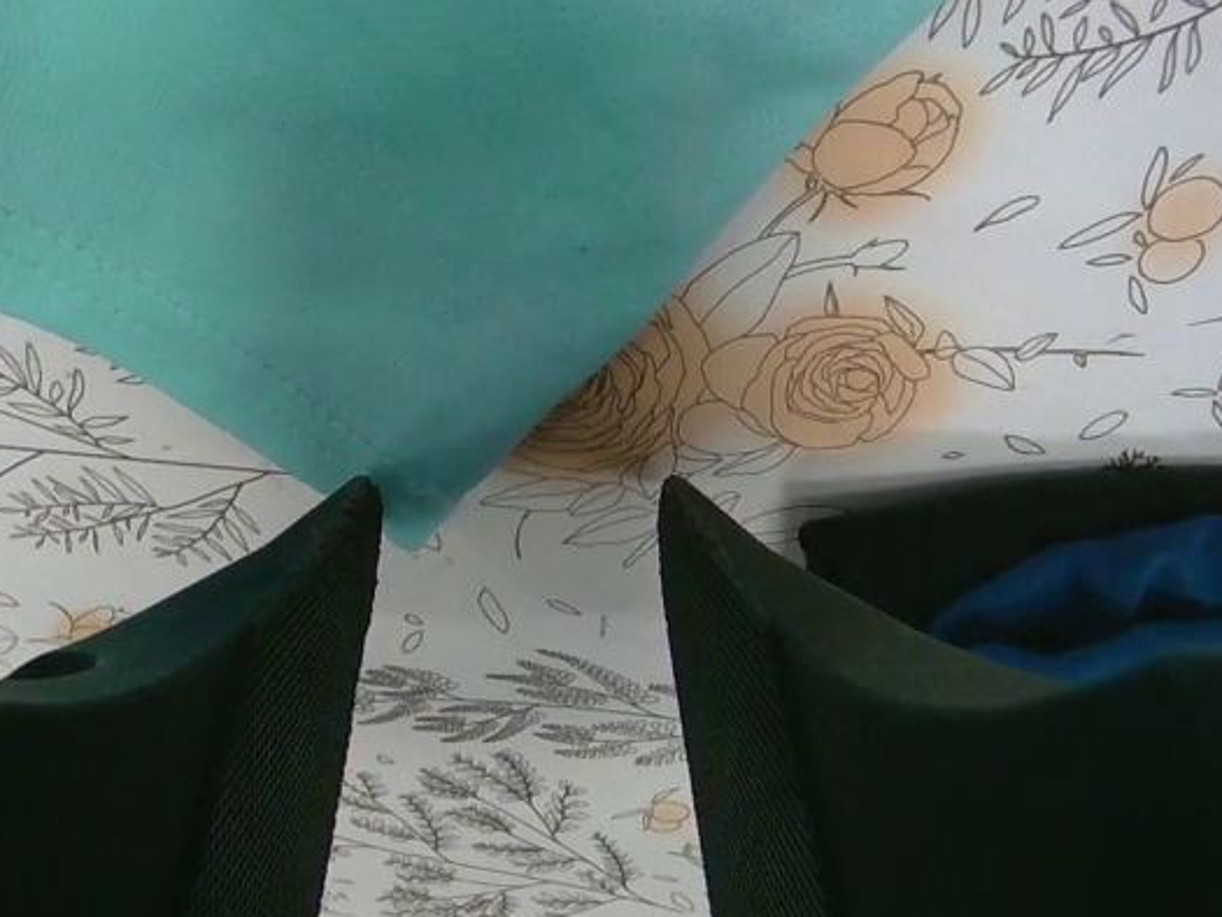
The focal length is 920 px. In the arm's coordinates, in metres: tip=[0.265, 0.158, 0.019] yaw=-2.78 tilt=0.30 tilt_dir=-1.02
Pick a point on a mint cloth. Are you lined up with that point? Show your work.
Mint cloth: pixel (345, 119)
Spot straight below the gripper: (519, 464)
Gap right in the picture ~ -0.022 m
Gap up in the picture ~ 0.060 m
Picture right, in the arm's axes = (cos(yaw), sin(yaw)) = (cos(-2.78), sin(-2.78)) = (-0.935, -0.354)
Picture up, in the arm's axes = (-sin(yaw), cos(yaw)) = (0.354, -0.935)
Move = gap right * picture right + gap up * picture up = -0.022 * (-0.935, -0.354) + 0.060 * (0.354, -0.935) = (0.042, -0.048) m
Target = tip + move = (0.265, 0.158) + (0.042, -0.048) = (0.307, 0.110) m
Distance to move = sqrt(0.042**2 + (-0.048)**2) = 0.064 m
Lined up (within 0.02 m)? 0.064 >= 0.02, so no
